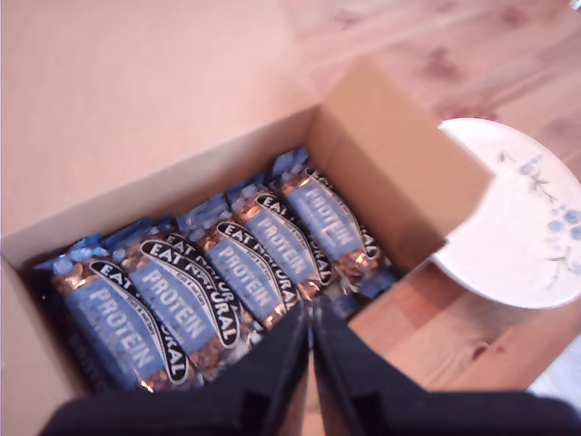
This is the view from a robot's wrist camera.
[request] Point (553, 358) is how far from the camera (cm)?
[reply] about 35.0 cm
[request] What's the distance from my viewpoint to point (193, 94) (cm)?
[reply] about 27.9 cm
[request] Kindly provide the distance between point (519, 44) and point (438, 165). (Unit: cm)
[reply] about 41.6 cm
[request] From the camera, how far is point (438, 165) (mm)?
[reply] about 286 mm
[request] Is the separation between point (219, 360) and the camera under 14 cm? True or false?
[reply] false
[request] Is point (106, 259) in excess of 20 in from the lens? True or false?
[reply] false
